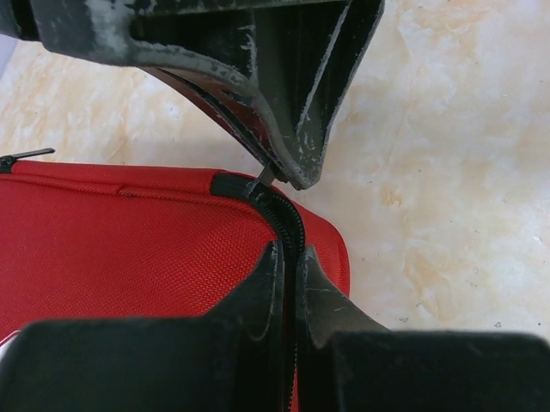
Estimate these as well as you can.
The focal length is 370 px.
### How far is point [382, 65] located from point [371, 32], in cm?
13.2 cm.

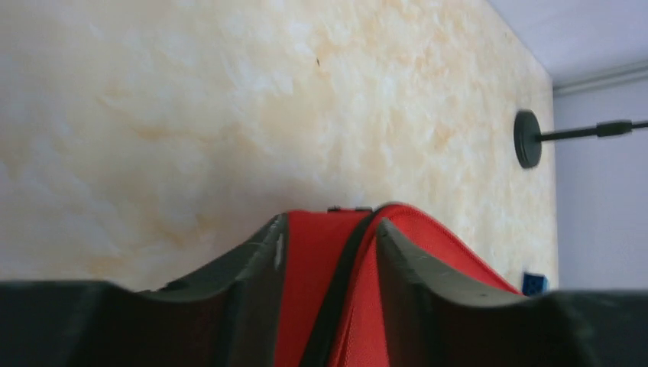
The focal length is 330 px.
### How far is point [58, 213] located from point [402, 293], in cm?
15.8 cm.

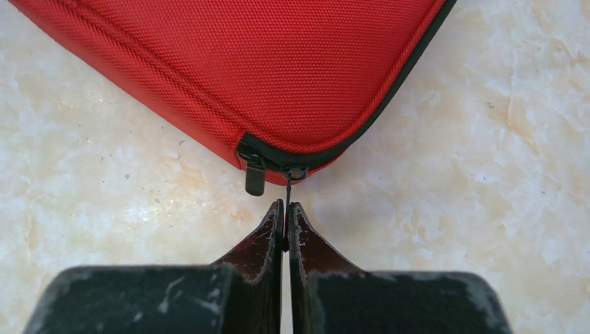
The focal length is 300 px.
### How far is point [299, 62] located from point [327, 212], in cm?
13.0 cm.

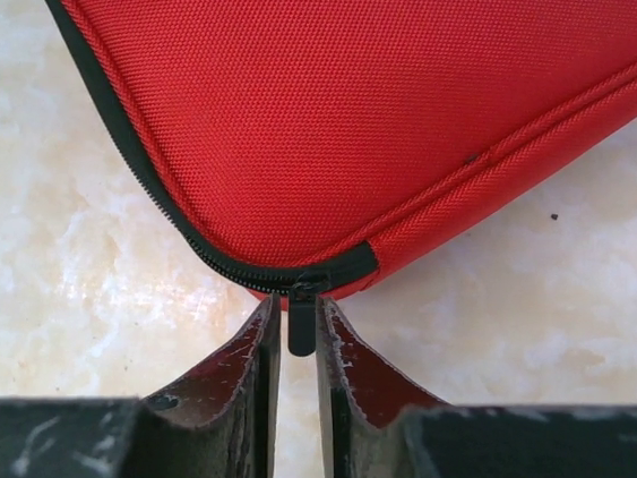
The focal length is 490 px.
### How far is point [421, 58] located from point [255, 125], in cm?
6.3 cm.

